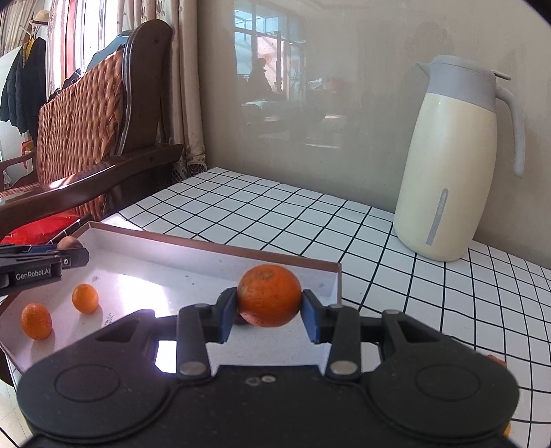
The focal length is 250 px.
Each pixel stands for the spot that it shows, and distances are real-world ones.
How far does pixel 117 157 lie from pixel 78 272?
315 mm

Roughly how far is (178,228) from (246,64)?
0.381 meters

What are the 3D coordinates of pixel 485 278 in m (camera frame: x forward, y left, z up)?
(0.262, -0.304, -0.063)

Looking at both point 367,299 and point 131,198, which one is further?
point 131,198

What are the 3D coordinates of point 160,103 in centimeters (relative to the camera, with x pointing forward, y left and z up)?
(53.5, 26.8, 32.2)

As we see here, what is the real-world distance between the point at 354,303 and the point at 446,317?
0.363 ft

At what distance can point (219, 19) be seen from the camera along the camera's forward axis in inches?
17.14

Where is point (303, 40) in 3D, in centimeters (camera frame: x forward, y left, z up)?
(38.0, -6.4, 36.5)

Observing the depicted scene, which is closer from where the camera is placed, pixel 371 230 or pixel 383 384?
pixel 383 384

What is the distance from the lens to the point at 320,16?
337 mm

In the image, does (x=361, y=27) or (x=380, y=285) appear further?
(x=361, y=27)

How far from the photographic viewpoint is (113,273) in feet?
0.896

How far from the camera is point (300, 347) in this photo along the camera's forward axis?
0.205 metres

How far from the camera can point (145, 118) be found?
50.9 cm

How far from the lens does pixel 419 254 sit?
0.315 meters

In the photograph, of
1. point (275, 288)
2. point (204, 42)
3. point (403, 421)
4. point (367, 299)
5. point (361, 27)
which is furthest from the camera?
point (204, 42)

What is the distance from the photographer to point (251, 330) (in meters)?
0.220

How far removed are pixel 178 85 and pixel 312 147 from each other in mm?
367

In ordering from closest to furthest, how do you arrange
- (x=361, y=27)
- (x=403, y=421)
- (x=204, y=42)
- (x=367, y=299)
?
(x=403, y=421) < (x=367, y=299) < (x=361, y=27) < (x=204, y=42)

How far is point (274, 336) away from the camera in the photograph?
0.704ft

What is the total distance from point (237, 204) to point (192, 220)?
0.277ft

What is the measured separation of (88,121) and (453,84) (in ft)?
2.702

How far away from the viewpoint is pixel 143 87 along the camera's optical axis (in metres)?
0.468
